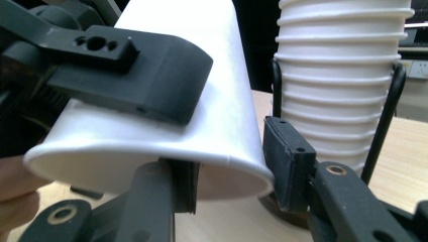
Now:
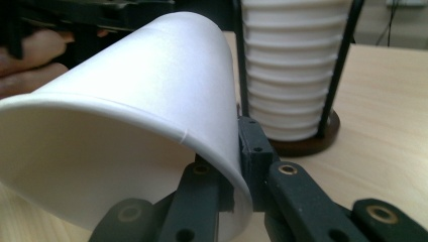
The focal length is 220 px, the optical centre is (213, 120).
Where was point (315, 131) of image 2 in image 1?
hidden
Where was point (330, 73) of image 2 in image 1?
[373, 132]
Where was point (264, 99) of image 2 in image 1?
hidden
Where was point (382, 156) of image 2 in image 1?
out of view
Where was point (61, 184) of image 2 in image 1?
out of view
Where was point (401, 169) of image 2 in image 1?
out of view
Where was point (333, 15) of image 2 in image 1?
[377, 76]
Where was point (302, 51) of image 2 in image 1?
[345, 108]
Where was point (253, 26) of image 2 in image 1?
[296, 81]
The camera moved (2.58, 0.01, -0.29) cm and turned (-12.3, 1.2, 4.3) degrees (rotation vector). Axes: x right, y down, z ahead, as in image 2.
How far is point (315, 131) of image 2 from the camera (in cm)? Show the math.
In image 1: hidden, so can't triangulate
Estimated depth ≈ 19.0 cm
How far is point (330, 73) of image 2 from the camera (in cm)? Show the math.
In image 1: (373, 132)
Lens distortion: small
With the camera's turn undone = (373, 132) rotated by (12.3, -1.2, -4.3) degrees = (367, 73)
Disparity in x = 367 - 330 = 37 px
Pixels from centre = 367 - 213 = 154 px
Depth = (focal length · move right - pixels from centre · move ahead) / disparity = (220 · 2.58 - 154 · (-0.29)) / 37 = (567.6 - (-44.66)) / 37 = 612.26 / 37 = 16.5 cm
